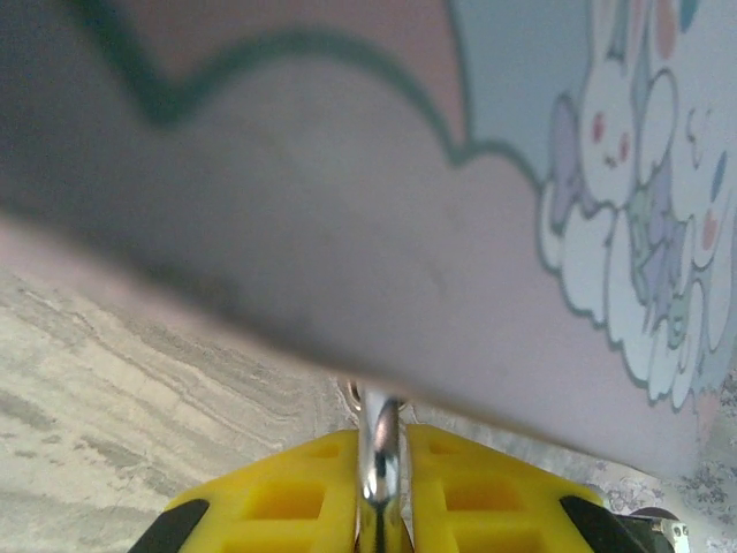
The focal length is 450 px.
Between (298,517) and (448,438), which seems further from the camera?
(448,438)

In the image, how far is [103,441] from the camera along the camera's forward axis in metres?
0.088

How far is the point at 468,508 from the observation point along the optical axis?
0.214 ft

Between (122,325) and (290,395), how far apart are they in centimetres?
5.1

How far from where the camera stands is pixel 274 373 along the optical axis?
0.118 metres

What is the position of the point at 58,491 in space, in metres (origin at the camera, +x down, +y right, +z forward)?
(0.040, -0.059, 0.084)

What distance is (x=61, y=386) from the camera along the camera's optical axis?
8.0 centimetres

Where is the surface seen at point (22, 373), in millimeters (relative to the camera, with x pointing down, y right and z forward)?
(16, -59, 76)

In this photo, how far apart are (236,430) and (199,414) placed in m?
0.013

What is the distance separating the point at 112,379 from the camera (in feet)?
0.286

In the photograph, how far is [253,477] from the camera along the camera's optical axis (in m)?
0.067

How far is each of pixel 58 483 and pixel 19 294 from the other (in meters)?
0.037

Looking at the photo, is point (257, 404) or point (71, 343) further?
point (257, 404)

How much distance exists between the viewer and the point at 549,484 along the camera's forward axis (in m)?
0.064

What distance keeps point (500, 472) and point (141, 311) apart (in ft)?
0.236

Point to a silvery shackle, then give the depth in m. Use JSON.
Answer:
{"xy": [380, 455], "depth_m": 0.067}

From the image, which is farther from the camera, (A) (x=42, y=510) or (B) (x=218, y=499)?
(A) (x=42, y=510)

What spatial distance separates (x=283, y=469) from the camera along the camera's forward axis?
7.0 cm
